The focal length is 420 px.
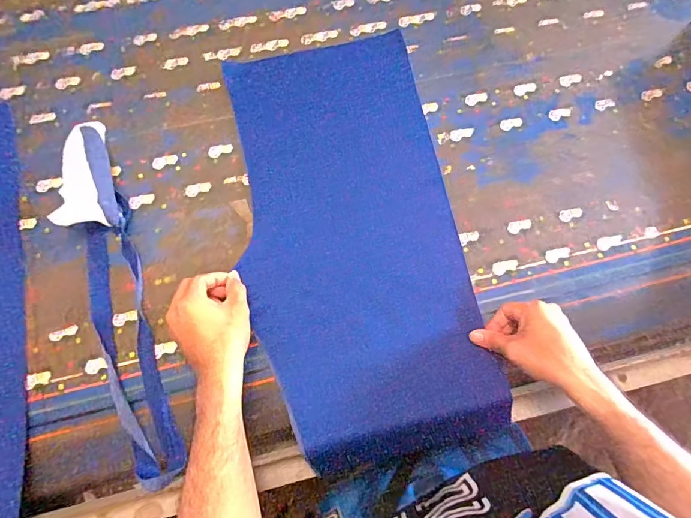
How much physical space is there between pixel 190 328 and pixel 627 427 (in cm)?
46.0

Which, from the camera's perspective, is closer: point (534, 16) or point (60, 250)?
point (60, 250)

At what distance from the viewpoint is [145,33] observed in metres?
0.648

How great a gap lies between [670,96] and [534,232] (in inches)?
12.81

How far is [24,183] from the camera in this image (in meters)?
0.589

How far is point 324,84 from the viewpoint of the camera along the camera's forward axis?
63.1cm

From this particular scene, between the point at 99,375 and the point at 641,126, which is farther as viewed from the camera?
the point at 641,126

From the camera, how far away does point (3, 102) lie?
62.4cm

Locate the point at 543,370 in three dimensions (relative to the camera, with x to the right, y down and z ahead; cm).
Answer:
(21.9, 12.2, 44.9)

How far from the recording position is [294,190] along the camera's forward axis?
596 mm

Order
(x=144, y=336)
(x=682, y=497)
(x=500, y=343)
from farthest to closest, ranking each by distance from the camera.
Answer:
1. (x=144, y=336)
2. (x=500, y=343)
3. (x=682, y=497)

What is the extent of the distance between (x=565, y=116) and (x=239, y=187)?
1.617ft

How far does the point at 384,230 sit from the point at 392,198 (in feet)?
0.155

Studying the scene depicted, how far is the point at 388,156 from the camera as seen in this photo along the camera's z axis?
0.603m

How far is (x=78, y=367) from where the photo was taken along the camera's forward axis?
534mm

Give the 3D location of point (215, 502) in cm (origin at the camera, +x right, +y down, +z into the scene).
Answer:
(-12.0, 22.6, 39.4)

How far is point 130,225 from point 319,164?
0.267 m

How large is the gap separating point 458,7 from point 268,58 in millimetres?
314

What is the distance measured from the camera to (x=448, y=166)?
58.7 cm

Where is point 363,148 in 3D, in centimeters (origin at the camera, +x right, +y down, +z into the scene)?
(2.8, -16.1, 61.2)

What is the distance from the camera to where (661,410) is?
149.8 cm

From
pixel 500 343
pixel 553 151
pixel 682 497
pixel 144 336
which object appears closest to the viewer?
pixel 682 497

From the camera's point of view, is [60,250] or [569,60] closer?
[60,250]
